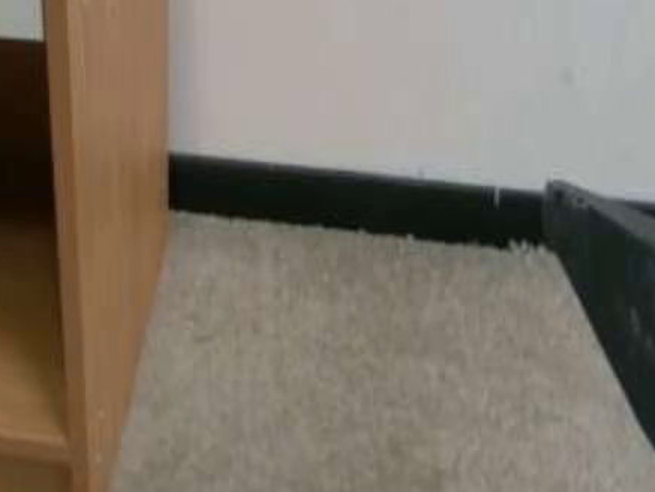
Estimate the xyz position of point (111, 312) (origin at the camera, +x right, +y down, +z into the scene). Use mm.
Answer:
(-158, 37, 522)

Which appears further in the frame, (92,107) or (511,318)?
(511,318)

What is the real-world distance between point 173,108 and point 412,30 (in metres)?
0.26

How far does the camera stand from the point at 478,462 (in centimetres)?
65.3

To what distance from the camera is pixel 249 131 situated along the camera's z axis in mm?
810

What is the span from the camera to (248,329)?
2.376ft

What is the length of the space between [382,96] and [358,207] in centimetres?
10.6

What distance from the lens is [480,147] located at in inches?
33.06

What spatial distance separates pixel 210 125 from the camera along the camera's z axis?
80.1 cm

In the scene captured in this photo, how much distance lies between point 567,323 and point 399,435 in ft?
0.79

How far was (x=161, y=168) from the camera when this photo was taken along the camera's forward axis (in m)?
0.71

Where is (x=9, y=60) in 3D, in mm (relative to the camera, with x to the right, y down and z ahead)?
(-319, -139, 687)

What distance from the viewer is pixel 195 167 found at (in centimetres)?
81.7

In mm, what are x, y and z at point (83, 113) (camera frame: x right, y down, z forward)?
(-141, -57, 403)

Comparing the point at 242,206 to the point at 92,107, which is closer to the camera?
the point at 92,107

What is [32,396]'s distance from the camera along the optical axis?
50.0 centimetres

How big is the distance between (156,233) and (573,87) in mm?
452

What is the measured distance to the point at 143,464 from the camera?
1.922 feet

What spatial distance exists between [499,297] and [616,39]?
231 millimetres

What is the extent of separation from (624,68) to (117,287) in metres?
0.56

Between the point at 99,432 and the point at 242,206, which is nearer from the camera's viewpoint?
the point at 99,432
